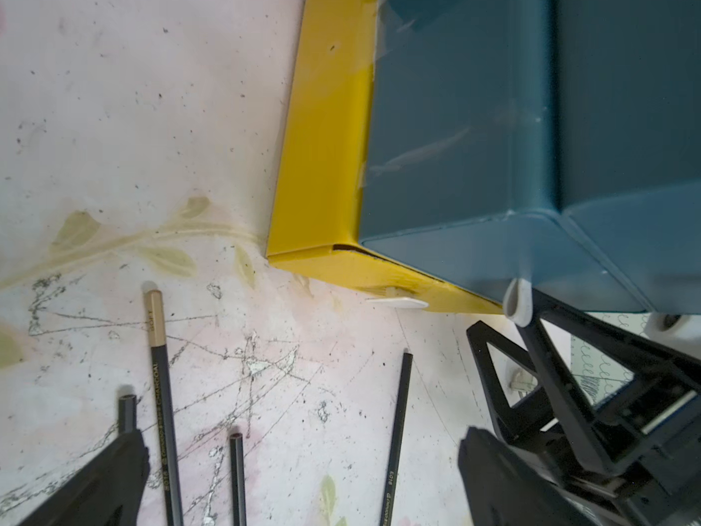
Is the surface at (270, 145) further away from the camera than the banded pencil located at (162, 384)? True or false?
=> true
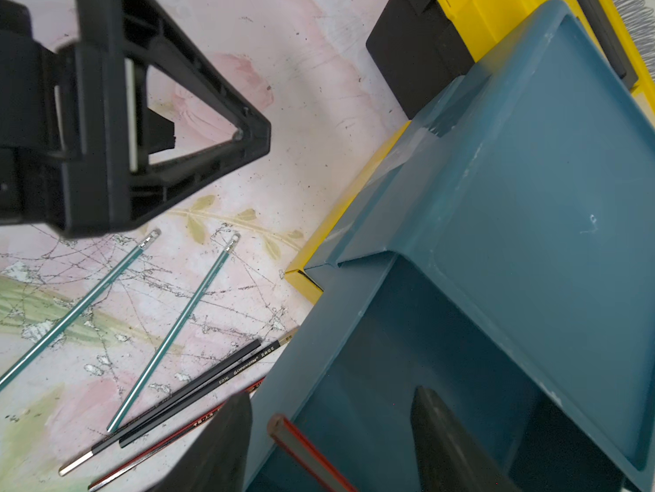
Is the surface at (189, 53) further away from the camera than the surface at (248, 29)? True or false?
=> false
